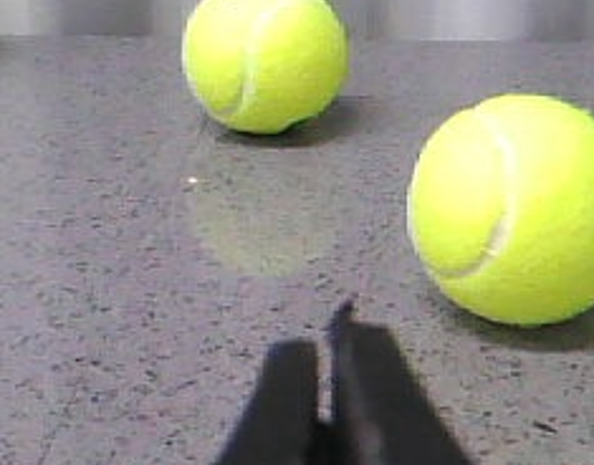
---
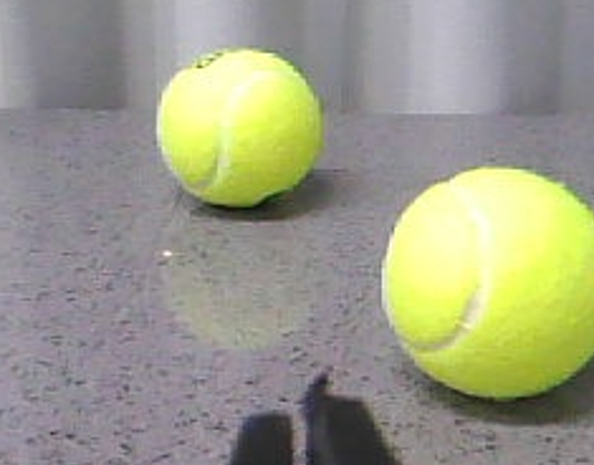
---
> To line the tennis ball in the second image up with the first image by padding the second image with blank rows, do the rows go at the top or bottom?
Bottom
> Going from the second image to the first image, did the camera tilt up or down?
Down
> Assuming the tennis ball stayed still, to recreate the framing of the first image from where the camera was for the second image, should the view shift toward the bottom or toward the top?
Toward the bottom
